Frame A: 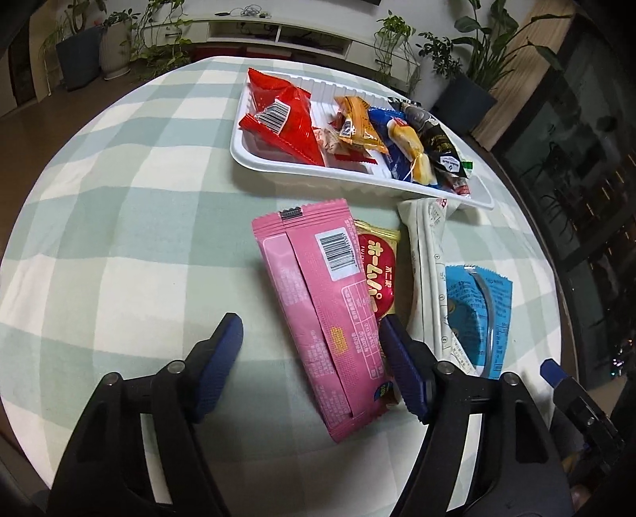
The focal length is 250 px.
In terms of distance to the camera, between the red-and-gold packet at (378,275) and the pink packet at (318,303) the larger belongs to the red-and-gold packet.
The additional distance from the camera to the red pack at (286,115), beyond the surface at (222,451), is 8.9 centimeters.
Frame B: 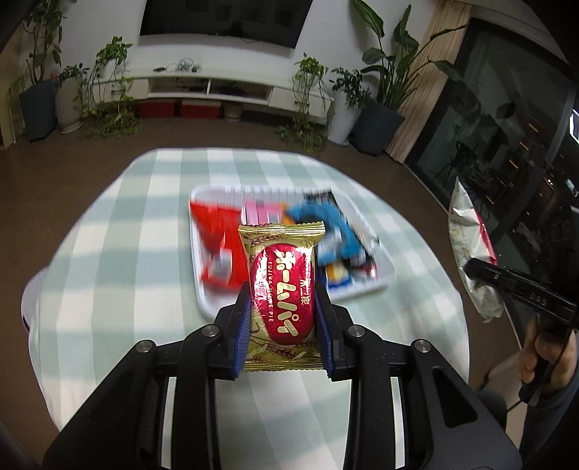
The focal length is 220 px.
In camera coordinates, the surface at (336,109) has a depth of 198.8 centimeters.
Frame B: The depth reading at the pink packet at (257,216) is 29.4 centimeters.
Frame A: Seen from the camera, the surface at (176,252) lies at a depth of 14.6 centimeters.
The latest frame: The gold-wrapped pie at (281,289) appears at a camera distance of 10.6 centimeters.
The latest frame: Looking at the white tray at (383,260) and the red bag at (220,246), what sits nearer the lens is the red bag.
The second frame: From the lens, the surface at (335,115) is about 203.6 centimeters away.
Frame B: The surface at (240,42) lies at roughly 146.8 centimeters from the camera.
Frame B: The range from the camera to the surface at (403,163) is 264.4 centimeters.
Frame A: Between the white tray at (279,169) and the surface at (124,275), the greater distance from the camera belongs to the white tray at (279,169).
